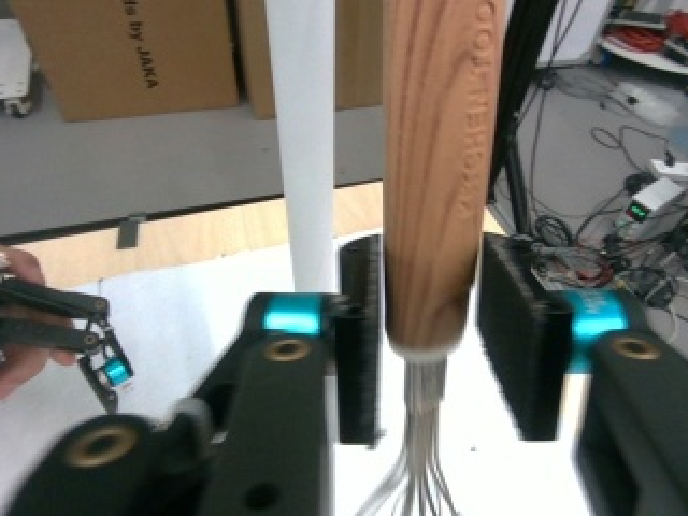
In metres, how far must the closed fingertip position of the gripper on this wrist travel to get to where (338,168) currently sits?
1.616

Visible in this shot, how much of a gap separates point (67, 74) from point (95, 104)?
0.418 ft

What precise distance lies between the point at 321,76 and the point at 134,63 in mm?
1822

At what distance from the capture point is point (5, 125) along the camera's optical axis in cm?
178.6

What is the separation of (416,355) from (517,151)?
1.427 meters

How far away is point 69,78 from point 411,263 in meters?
1.945

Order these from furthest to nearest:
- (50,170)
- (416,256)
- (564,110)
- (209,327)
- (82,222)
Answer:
1. (564,110)
2. (50,170)
3. (82,222)
4. (209,327)
5. (416,256)

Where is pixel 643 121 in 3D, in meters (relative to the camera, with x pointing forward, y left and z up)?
(1.982, -1.346, 0.613)

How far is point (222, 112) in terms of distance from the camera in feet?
6.232

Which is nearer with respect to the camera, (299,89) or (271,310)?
(271,310)

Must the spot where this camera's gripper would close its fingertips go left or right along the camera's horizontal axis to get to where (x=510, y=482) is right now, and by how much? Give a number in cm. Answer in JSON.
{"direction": "right", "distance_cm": 11.8}

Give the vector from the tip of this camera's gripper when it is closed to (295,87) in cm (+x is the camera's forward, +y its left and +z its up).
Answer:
(3.4, 3.3, 5.9)

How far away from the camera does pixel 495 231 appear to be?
0.590 m

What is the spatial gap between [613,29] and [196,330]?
8.529 feet

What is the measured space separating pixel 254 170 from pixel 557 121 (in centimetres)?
130.6

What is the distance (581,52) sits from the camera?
2139mm

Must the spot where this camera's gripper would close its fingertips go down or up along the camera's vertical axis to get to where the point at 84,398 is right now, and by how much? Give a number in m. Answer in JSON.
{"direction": "down", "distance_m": 0.114}

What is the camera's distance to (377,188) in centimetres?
64.1

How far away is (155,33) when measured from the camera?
1641 millimetres

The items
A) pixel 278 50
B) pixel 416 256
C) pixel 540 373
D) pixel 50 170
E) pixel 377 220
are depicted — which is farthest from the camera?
pixel 50 170

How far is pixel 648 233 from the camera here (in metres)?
1.418

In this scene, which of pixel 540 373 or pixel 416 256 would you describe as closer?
pixel 540 373

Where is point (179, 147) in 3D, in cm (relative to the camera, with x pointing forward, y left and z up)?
(174.3, 59.1, 40.1)

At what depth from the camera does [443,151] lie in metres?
0.087

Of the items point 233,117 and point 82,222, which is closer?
point 82,222

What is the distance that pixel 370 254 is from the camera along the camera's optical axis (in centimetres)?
9.7

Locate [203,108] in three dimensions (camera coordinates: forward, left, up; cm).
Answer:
(189.1, 55.1, 59.0)
